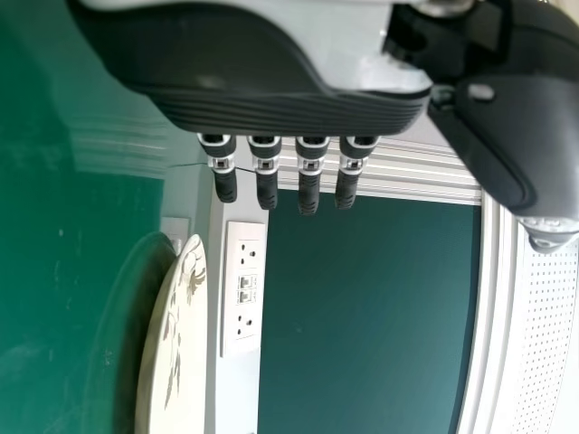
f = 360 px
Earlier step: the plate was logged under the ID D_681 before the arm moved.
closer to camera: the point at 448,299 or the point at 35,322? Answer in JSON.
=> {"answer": "point at 35,322"}
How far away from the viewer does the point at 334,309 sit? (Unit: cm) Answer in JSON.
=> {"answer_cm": 60}
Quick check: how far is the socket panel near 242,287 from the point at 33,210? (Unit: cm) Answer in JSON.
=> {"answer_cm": 47}
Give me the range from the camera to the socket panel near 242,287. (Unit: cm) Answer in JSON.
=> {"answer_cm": 52}
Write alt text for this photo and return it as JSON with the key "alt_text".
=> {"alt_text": "A black and white robotic hand with four fingers in view, near a plate with a plant pattern, a white socket panel and glossy green surfaces."}
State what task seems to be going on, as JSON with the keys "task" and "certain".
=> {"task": "possibly reaching towards or handling a patterned plate", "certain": false}
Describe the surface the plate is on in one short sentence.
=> The plate is on a glossy, dark green surface.
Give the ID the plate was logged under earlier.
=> D_681
